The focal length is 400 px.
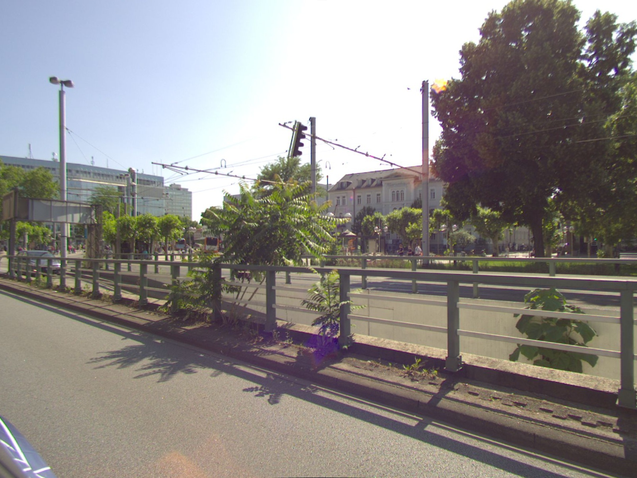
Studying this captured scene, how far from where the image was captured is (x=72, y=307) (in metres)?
9.84

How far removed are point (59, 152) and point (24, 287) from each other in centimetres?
1714

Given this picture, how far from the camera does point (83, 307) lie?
385 inches

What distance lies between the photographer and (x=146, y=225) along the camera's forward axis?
4304cm

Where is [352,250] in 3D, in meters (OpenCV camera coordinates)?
(0.95, 0.31, 10.77)

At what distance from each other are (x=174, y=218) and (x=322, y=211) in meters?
42.1

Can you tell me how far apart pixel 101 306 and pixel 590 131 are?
20.2m

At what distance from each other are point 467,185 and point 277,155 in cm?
4450

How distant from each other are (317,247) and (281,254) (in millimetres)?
719

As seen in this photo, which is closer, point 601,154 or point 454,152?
point 601,154

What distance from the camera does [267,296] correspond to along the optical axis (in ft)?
42.4

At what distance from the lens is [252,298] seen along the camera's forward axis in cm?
1342

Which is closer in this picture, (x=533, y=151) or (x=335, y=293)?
(x=335, y=293)

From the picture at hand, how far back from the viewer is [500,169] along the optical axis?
2164cm

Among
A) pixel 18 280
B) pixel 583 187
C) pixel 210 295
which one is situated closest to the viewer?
pixel 210 295

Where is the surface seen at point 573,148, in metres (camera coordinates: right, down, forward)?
(11.69, -4.03, 18.01)

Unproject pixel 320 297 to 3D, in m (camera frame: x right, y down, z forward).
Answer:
(0.06, 1.62, 11.28)

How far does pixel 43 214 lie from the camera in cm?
2125

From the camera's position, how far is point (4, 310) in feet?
30.2

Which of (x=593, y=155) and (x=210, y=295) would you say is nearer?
(x=210, y=295)

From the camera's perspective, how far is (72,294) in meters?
11.3

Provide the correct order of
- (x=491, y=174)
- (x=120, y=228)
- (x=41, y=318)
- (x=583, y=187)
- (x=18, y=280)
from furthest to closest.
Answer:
(x=120, y=228) → (x=491, y=174) → (x=583, y=187) → (x=18, y=280) → (x=41, y=318)

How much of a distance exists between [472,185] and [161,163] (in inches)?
649
